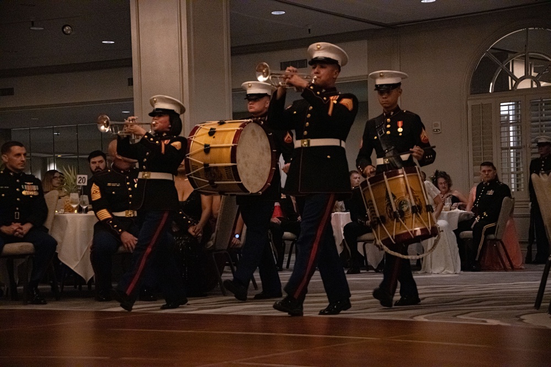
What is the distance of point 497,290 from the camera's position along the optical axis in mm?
10492

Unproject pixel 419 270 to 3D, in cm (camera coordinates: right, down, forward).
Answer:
(159, 97, 1568)

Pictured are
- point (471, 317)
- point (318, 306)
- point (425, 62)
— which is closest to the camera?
point (471, 317)

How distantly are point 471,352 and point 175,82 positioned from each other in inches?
331

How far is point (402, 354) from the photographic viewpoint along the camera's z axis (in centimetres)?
509

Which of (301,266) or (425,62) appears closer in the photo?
(301,266)

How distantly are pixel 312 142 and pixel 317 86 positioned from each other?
0.30 meters

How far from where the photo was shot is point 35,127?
33.4 metres

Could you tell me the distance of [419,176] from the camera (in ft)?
25.8

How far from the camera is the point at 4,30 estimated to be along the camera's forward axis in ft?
68.2

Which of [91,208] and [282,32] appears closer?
[91,208]

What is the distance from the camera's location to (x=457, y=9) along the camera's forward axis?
19630 millimetres

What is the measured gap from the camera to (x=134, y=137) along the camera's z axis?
9.16 m

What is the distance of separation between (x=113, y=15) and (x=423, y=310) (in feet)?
39.1

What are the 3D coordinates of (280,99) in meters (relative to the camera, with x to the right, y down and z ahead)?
(0.03, -0.45, 7.64)

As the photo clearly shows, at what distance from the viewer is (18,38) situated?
21.9 meters

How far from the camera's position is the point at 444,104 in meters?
20.8

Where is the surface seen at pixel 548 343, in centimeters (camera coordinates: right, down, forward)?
(107, 63, 551)

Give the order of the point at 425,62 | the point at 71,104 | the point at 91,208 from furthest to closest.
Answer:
1. the point at 71,104
2. the point at 425,62
3. the point at 91,208

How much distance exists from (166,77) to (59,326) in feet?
20.4

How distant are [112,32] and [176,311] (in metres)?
13.2

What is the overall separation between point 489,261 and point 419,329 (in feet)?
31.1

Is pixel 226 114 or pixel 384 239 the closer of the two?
pixel 384 239
